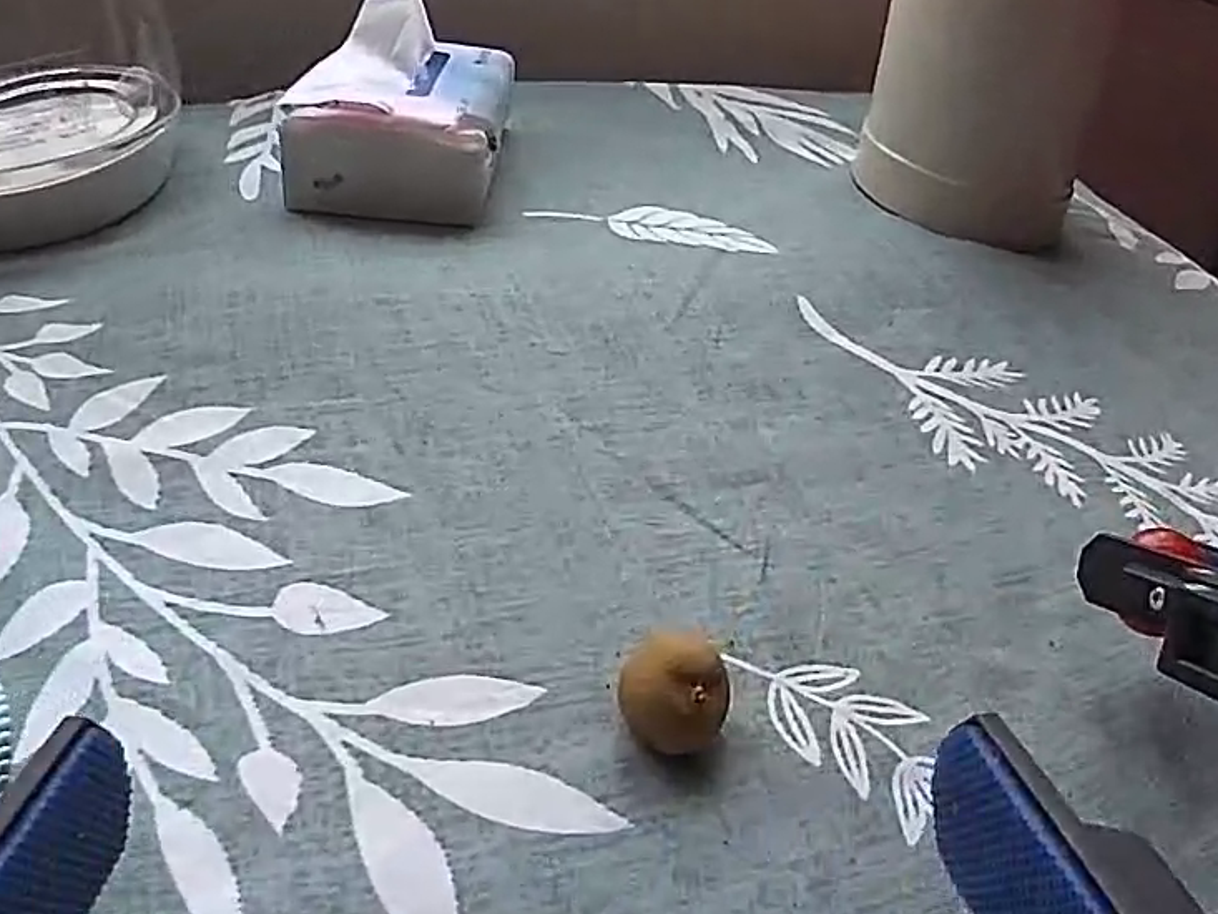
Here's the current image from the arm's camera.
(1) If the small yellow-brown fruit at (673, 692) slides left in the image, does the sideways gap between it and the tissue pack get smaller?
Solution: Yes
(2) Knock the small yellow-brown fruit at (673, 692) into the cream thermos: which way does the cream thermos go on camera, right or left?
Solution: Right
(3) Camera's view: is leftward or rightward the way to push the tissue pack so it ends up touching the cream thermos?
Solution: Rightward
(4) Suppose one were moved onto the camera's line of sight to the other, both keeping their distances. Which of the small yellow-brown fruit at (673, 692) or the tissue pack would do the blocking?
Solution: The small yellow-brown fruit
(5) First claim: the small yellow-brown fruit at (673, 692) is not nearer the camera than the tissue pack. Second claim: the tissue pack is not nearer the camera than the small yellow-brown fruit at (673, 692). Which is mistaken, the first claim or the second claim?
Solution: The first claim
